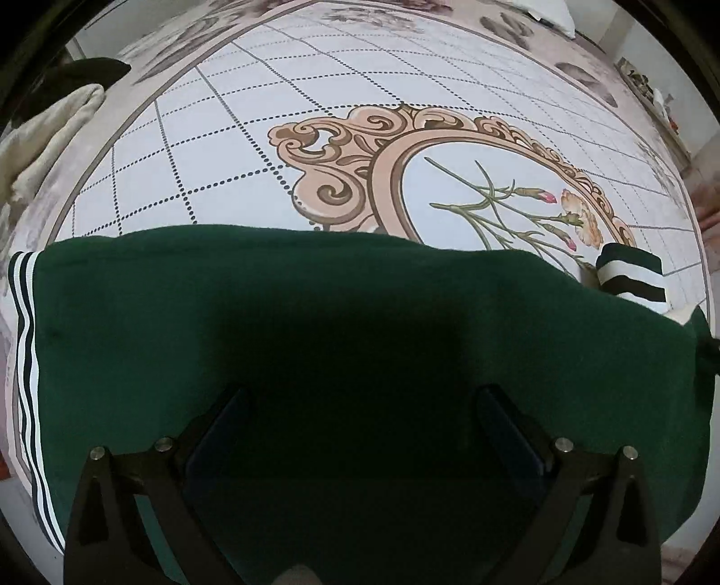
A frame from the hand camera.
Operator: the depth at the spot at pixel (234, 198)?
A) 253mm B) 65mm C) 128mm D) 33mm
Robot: C
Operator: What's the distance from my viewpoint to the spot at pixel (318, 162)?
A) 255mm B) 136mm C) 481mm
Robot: B
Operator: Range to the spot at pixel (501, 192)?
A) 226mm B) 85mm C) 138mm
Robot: C
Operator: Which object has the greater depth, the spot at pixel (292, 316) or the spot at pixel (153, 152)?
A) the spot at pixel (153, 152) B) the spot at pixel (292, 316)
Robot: A
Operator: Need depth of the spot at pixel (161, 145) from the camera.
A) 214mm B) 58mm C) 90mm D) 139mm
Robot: D
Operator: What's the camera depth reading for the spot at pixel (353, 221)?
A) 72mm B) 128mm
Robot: B
